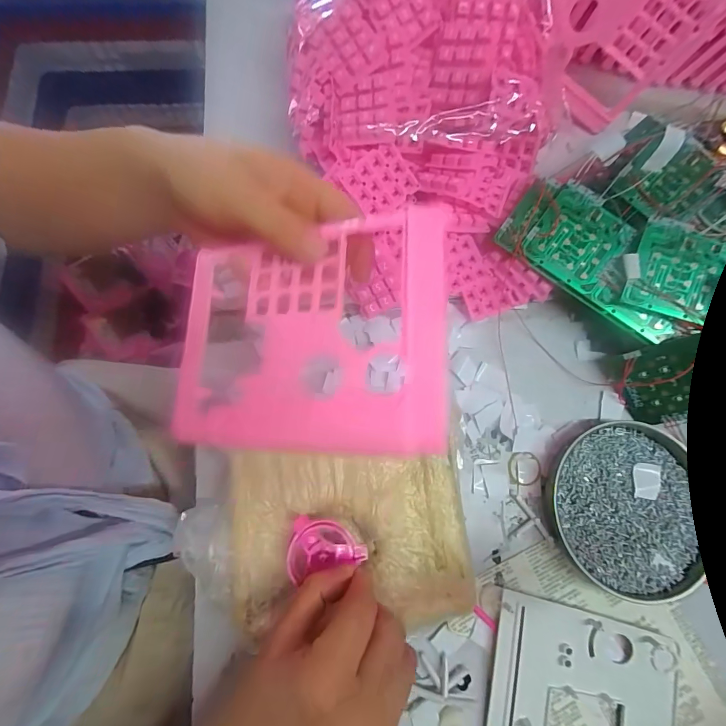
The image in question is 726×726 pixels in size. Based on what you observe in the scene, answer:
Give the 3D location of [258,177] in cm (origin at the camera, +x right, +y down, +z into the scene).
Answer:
(-5.8, -10.3, 20.4)

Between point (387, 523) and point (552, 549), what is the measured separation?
0.147 m

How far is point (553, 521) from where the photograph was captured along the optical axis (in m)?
0.312

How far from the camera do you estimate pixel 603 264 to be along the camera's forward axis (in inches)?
12.37

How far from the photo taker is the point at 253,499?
280 mm

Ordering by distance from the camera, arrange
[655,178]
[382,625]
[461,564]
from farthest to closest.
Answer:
[655,178] > [461,564] > [382,625]

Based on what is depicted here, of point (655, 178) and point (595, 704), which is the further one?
point (655, 178)

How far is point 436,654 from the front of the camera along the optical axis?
286 millimetres

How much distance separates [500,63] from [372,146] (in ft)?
0.405

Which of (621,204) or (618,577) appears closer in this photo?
(618,577)

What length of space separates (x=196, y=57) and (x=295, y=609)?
1080 mm

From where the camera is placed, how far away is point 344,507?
0.288 m

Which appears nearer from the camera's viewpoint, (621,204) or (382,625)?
(382,625)

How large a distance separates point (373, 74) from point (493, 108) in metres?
0.106

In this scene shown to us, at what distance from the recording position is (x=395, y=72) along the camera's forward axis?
318mm

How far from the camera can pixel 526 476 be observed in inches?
12.72

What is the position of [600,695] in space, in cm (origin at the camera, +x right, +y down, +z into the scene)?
(18.2, 25.6, 28.3)

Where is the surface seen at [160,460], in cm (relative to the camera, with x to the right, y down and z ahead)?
(-19.7, 9.5, 35.7)

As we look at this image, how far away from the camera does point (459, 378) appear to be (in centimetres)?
33.6

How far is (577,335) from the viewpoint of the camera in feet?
1.176

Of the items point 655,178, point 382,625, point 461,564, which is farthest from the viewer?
point 655,178

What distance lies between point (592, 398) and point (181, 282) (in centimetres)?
96.4

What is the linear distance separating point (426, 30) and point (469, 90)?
6.3 cm
